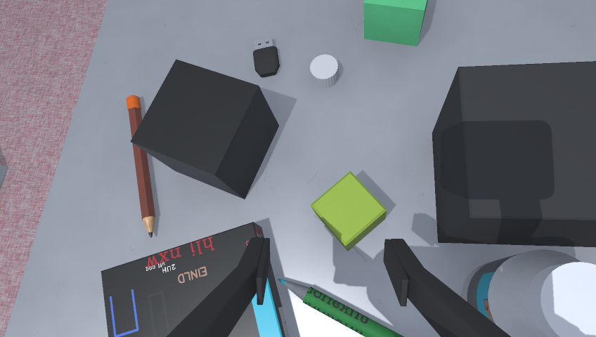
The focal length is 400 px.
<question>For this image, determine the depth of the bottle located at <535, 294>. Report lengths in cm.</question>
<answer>14.8 centimeters or so.</answer>
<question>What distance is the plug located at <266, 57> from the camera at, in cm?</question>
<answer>29.5 centimeters from the camera.</answer>
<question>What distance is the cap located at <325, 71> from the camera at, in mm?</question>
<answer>That's 277 millimeters.</answer>
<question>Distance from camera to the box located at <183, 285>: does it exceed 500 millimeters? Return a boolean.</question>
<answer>False</answer>
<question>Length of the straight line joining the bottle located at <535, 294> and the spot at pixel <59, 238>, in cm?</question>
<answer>About 29.3 centimeters.</answer>
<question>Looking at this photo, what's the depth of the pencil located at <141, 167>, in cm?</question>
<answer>Its depth is about 28.2 centimeters.</answer>
